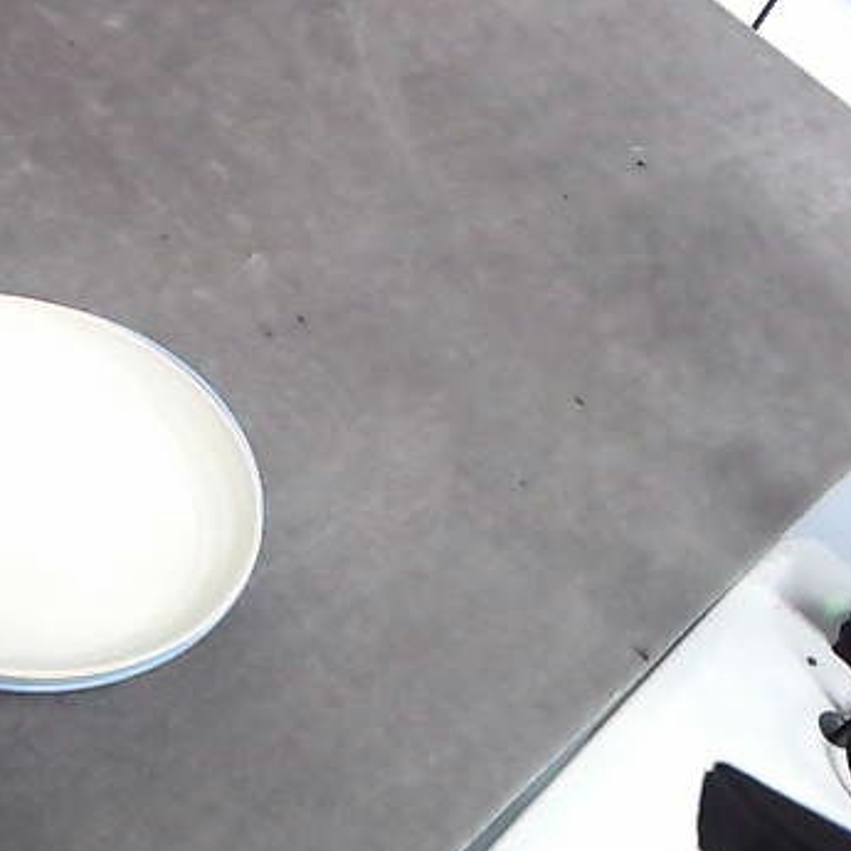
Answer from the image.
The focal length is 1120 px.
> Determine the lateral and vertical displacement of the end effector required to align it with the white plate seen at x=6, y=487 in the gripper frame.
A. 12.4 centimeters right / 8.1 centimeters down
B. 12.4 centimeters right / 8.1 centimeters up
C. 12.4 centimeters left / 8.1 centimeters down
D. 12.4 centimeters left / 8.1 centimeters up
C. 12.4 centimeters left / 8.1 centimeters down
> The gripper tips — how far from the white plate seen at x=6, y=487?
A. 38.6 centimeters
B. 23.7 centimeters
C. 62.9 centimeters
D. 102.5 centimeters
A. 38.6 centimeters
